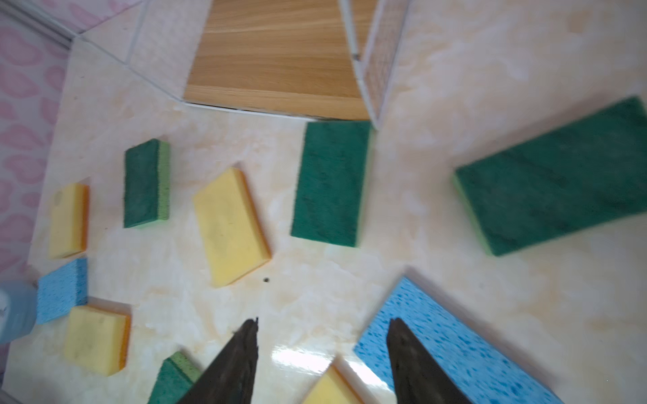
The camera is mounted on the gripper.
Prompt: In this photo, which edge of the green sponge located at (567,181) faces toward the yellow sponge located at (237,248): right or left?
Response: Left

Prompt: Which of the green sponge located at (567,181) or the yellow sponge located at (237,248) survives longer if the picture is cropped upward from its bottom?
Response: The green sponge

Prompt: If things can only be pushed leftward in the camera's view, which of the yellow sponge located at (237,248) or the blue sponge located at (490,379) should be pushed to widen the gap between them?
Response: The yellow sponge

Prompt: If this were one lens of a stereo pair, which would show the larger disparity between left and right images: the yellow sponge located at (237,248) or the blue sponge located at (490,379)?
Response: The blue sponge

